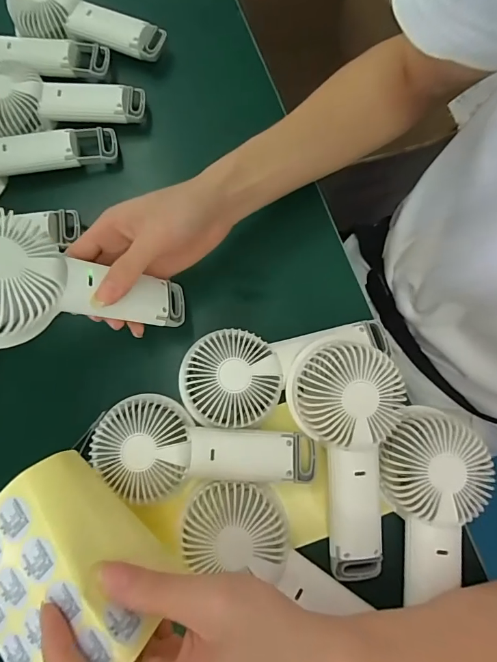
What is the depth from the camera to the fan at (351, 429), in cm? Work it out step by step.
Edge pixels: (317, 340), (379, 574)
Actual span across the view ≈ 19.0 cm
Apparent span = √((379 − 317)² + (574 − 340)²) = 242 px
Focal length ≈ 390 px
Distance from the camera = focal length × actual span ÷ apparent span = 390 × 19.0 ÷ 242 = 30.6 cm
